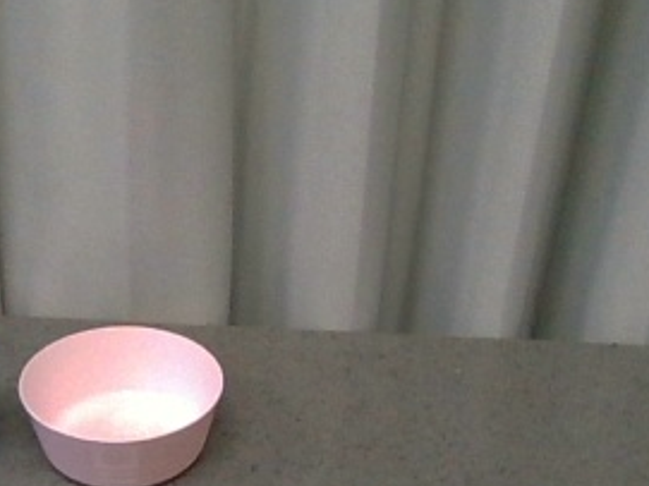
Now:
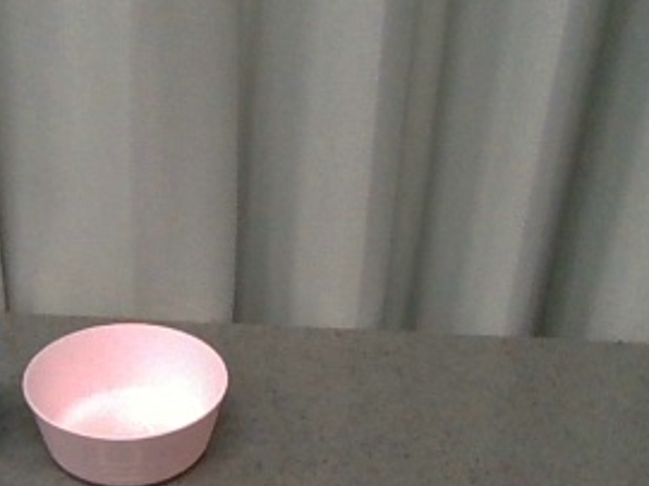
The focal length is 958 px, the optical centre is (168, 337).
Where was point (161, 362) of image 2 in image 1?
[157, 365]
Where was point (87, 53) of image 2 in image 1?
[82, 57]
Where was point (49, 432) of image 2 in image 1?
[44, 434]
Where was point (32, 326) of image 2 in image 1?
[28, 329]
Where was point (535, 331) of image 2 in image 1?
[530, 333]
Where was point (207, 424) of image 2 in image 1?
[202, 427]
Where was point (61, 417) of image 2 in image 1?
[56, 420]
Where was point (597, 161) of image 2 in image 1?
[591, 164]
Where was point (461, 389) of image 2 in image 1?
[456, 391]
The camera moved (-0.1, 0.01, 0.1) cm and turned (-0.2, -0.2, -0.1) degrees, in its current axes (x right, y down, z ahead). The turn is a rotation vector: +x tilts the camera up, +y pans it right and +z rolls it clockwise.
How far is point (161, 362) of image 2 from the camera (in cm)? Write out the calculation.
Match in image 1: (157, 365)
Lens distortion: small
Without the rotation = (157, 365) rotated by (0.2, 0.2, 0.1) degrees = (160, 362)
Parallax in x = 160 - 161 = -1 px, too small to triangulate
Estimated depth ≈ 61.3 cm
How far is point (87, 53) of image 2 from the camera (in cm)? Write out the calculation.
Match in image 1: (82, 57)
Lens distortion: small
Without the rotation = (82, 57) rotated by (0.2, 0.2, 0.1) degrees = (86, 53)
Parallax in x = 86 - 87 = -1 px, too small to triangulate
Estimated depth ≈ 60.7 cm
